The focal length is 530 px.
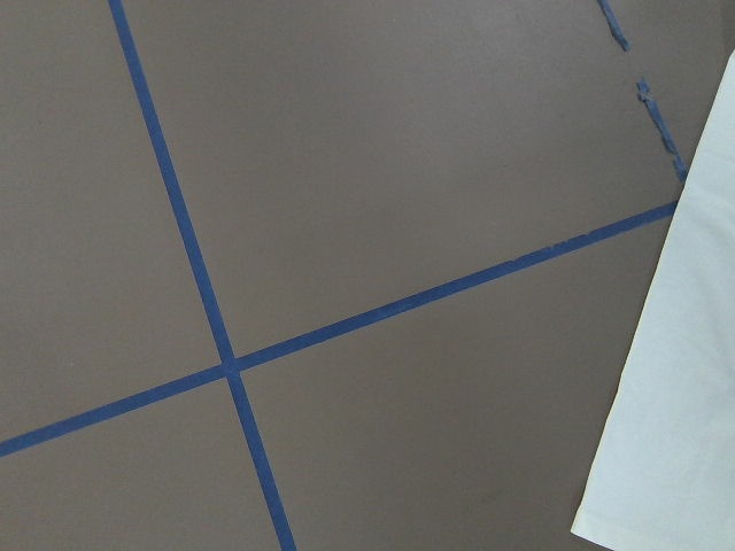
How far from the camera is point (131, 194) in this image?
41.1 cm

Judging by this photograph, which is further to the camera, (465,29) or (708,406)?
(465,29)

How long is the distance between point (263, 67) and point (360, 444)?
0.309 m

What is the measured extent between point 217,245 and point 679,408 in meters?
0.378

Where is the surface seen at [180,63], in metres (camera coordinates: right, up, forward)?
(-0.151, 0.174, 0.432)

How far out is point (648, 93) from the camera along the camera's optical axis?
45.9cm

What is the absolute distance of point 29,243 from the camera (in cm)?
39.9

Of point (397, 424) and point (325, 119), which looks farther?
point (325, 119)

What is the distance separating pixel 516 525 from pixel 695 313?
21.9 centimetres

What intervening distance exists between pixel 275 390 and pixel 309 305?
68 millimetres

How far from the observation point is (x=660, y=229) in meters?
0.438

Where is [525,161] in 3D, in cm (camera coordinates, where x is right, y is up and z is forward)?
(12.9, 9.7, 43.9)

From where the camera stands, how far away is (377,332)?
1.335ft

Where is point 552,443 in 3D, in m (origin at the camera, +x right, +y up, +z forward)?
(0.139, -0.124, 0.402)

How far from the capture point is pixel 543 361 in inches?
16.24

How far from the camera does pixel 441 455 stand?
0.395m

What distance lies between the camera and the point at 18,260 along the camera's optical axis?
0.396m

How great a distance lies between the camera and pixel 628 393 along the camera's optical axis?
41.2 centimetres

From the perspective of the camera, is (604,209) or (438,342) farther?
(604,209)

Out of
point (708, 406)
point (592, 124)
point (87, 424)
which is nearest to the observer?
point (87, 424)

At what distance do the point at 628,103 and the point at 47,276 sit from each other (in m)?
0.487

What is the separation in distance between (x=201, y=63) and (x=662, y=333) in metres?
0.427

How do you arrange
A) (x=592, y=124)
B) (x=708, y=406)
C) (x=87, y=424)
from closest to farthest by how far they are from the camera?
(x=87, y=424) < (x=708, y=406) < (x=592, y=124)
